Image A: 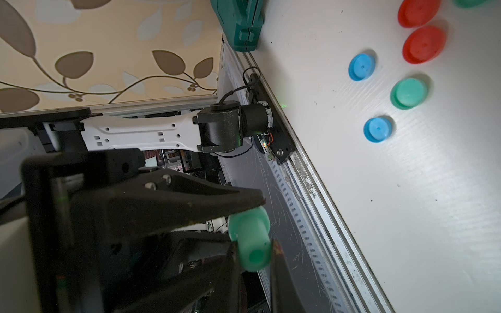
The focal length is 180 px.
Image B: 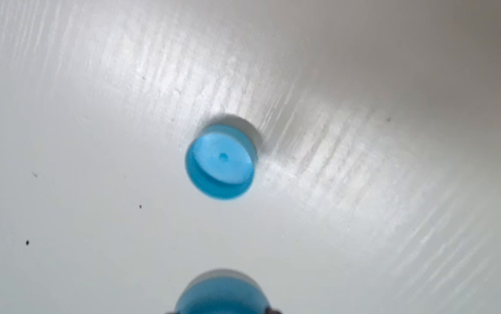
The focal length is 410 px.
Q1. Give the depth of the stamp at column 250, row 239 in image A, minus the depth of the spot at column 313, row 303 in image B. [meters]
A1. -0.084 metres

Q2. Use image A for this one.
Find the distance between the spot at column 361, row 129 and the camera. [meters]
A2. 0.205 metres

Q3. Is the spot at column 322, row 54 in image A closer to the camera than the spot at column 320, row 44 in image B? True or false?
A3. false

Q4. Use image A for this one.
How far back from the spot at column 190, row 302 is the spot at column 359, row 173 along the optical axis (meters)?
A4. 0.124 metres

